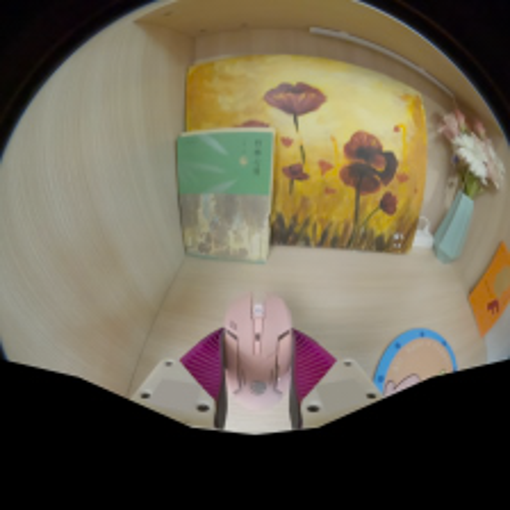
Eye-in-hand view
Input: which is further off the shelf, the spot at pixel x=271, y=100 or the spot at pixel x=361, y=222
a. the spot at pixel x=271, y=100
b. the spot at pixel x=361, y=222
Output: a.
